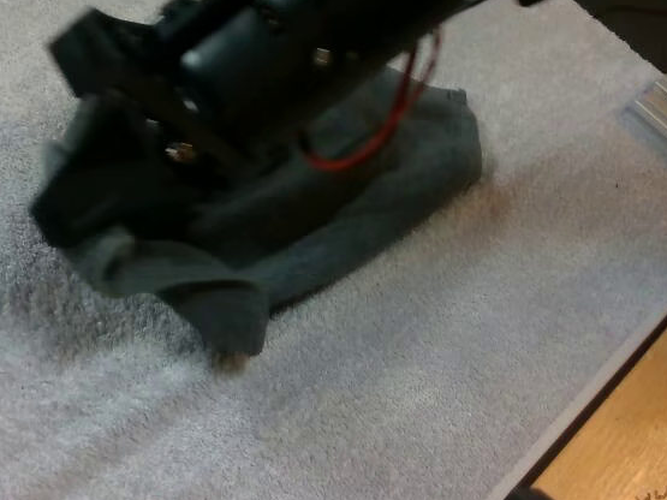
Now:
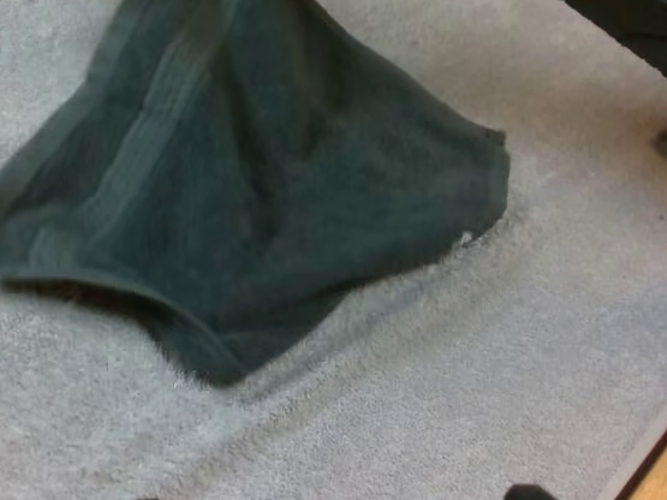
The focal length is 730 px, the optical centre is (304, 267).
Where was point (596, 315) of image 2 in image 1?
[547, 276]
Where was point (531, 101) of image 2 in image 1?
[500, 69]
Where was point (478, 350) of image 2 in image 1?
[433, 305]
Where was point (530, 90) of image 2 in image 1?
[499, 59]
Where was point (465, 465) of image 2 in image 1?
[413, 410]
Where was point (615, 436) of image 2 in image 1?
[556, 388]
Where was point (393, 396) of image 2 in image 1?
[350, 345]
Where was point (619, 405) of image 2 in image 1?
[562, 360]
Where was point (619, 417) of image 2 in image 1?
[561, 371]
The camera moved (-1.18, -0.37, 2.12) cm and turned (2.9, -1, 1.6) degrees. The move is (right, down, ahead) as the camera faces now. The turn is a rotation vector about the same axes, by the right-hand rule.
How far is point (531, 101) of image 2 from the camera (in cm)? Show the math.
Same point in image 1: (500, 69)
Lens distortion: small
Corrected for the turn = (500, 69) rotated by (-2.9, 1, -1.6) degrees = (506, 102)
Disparity in x = 506 - 531 = -25 px
Pixels from centre = 506 - 304 = 202 px
Depth = (focal length * move right - pixels from centre * move ahead) / disparity = (730 * (-1.18) - 202 * 2.12) / (-25) = (-861.4 - 428.24) / (-25) = -1289.64 / (-25) = 51.6 cm
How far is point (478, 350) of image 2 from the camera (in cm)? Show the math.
Same point in image 1: (433, 305)
Lens distortion: small
Corrected for the turn = (433, 305) rotated by (-2.9, 1, -1.6) degrees = (448, 339)
Disparity in x = 448 - 478 = -30 px
Pixels from centre = 448 - 304 = 144 px
Depth = (focal length * move right - pixels from centre * move ahead) / disparity = (730 * (-1.18) - 144 * 2.12) / (-30) = (-861.4 - 305.28) / (-30) = -1166.68 / (-30) = 38.9 cm
